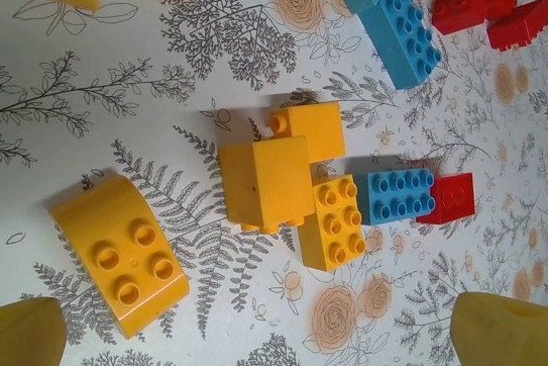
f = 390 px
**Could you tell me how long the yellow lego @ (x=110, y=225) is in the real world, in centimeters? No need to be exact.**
6 centimeters

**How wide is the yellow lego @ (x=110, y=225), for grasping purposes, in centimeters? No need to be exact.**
3 centimeters

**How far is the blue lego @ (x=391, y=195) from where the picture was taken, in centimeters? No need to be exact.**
24 centimeters

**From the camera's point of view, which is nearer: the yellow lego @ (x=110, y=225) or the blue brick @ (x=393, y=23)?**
The yellow lego

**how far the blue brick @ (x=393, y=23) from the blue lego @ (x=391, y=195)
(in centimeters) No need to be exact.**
11 centimeters

